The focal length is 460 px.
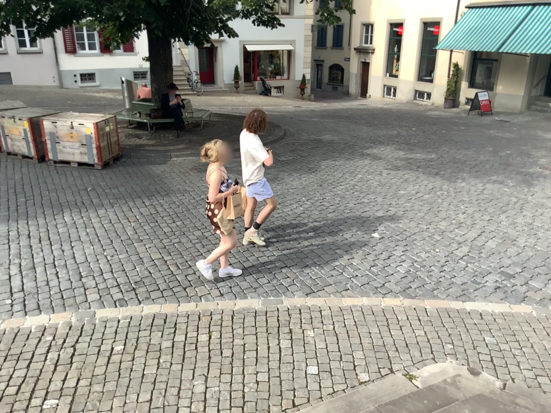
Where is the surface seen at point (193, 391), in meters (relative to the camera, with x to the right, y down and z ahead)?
(-0.62, 1.47, 3.63)

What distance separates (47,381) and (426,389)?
2.99 meters

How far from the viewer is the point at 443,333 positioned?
4.49m

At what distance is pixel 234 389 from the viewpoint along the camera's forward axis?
3660 mm

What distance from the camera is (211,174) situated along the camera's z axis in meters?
4.94

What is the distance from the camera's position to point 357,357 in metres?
4.05

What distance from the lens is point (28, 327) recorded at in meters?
4.41

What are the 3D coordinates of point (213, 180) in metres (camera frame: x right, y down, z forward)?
(-0.63, -0.29, 4.99)

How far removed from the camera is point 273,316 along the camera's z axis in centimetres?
467

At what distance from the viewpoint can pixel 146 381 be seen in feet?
12.2

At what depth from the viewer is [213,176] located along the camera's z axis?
16.3 ft

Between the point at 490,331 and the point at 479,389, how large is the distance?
126cm

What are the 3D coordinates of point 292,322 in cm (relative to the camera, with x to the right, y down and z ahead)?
(22, 116, 454)

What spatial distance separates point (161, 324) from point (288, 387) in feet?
4.98

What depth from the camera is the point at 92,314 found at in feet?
15.4
